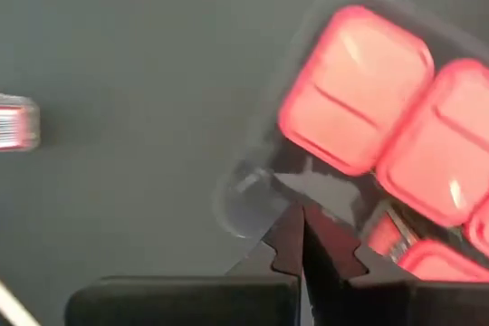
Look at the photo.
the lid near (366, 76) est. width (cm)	4.9
